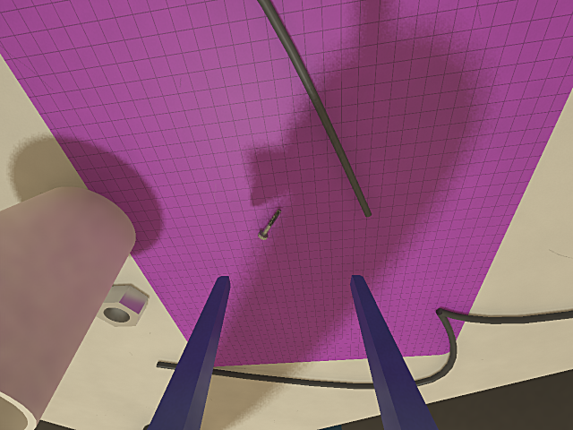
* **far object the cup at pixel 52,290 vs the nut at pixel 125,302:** The nut
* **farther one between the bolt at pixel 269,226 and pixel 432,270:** Pixel 432,270
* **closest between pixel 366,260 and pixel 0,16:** Pixel 0,16
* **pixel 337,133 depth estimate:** 13.6 centimeters
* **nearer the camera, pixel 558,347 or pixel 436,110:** Pixel 436,110
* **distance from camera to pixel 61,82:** 12.3 centimeters
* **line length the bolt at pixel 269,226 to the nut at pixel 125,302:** 13.6 centimeters
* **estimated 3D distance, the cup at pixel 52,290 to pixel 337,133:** 15.3 centimeters
